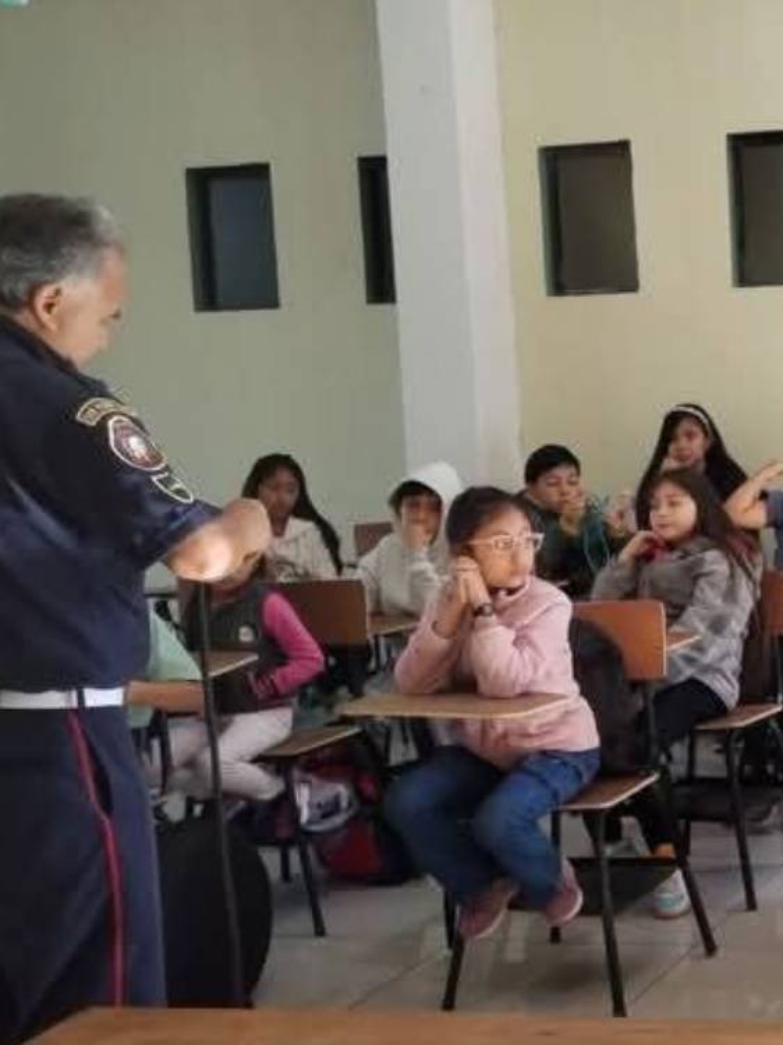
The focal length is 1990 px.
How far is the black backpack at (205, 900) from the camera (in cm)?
369.5
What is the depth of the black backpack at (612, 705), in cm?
446.1
